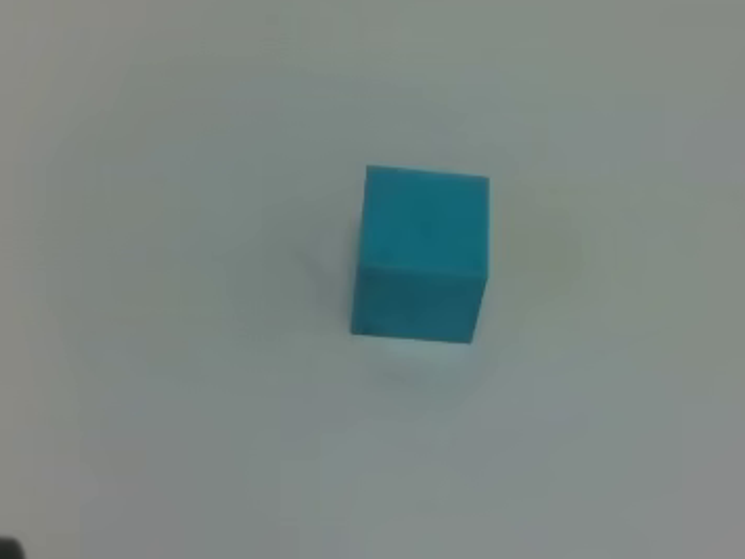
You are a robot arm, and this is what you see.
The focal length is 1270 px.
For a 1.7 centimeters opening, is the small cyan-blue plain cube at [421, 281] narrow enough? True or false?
false
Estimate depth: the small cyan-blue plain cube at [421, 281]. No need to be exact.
0.36 meters, roughly.
